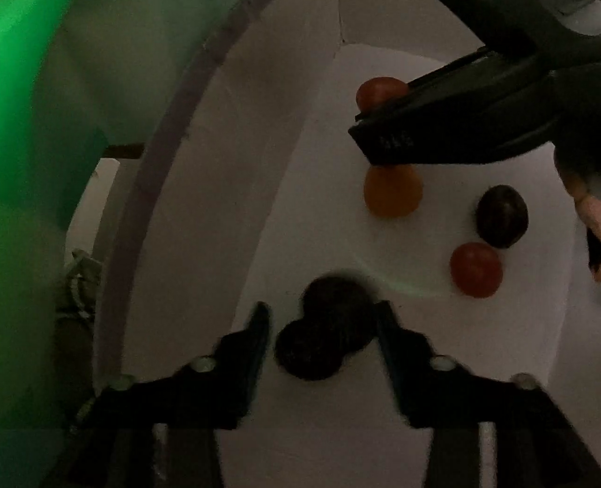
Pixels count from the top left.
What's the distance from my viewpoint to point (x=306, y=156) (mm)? Depth: 202 mm.
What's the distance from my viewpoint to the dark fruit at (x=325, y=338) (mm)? Depth: 137 mm.
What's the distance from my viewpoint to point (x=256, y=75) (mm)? Depth: 137 mm.
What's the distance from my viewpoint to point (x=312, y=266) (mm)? Depth: 185 mm.
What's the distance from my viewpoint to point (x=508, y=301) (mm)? Depth: 155 mm.
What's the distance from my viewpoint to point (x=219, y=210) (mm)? Depth: 145 mm.
